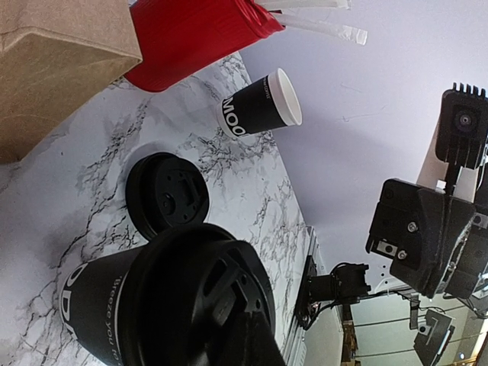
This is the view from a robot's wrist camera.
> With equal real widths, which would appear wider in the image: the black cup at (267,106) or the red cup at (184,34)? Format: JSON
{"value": "the red cup"}
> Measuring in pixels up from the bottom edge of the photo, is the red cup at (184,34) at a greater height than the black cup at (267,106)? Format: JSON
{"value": "yes"}
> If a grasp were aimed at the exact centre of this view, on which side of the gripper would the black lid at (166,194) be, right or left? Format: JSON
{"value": "left"}
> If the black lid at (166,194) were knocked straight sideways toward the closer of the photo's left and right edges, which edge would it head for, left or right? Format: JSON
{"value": "left"}
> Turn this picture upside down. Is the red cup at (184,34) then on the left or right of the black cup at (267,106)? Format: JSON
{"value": "right"}
